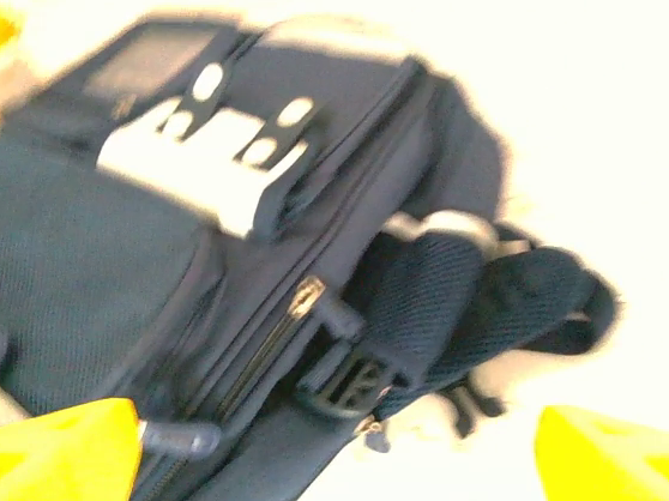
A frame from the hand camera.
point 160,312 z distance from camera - 18 centimetres.
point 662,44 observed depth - 38 centimetres.
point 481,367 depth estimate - 27 centimetres.
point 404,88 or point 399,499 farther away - Point 404,88.
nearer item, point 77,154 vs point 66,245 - Point 66,245.
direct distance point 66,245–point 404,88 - 20 centimetres.
